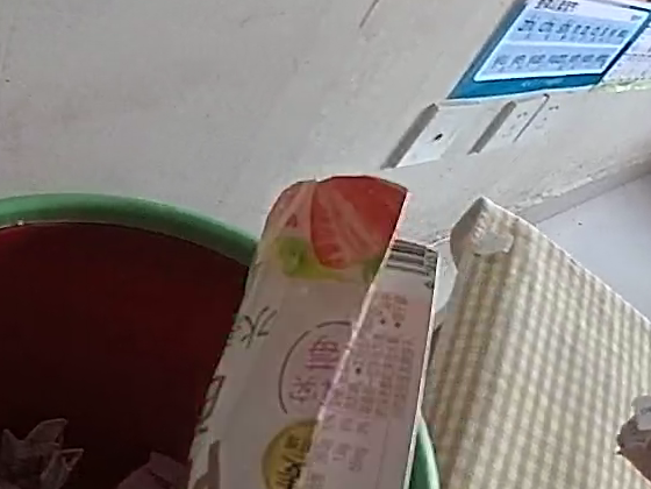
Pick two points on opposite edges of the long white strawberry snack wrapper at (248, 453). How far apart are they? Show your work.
True span ≈ 1.7 cm
Endpoints: (195, 434), (301, 473)
Span in the image = √((301 - 195)² + (473 - 434)²) = 113 px
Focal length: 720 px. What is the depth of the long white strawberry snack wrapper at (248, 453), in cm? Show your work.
Depth = focal length · true span / span in the image = 720 · 1.7 / 113 = 10.8 cm
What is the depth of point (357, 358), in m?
0.113
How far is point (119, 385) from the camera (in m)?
0.389
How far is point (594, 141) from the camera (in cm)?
114.9
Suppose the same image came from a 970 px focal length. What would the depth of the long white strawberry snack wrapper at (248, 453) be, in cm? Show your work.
Depth = focal length · true span / span in the image = 970 · 1.7 / 113 = 14.6 cm
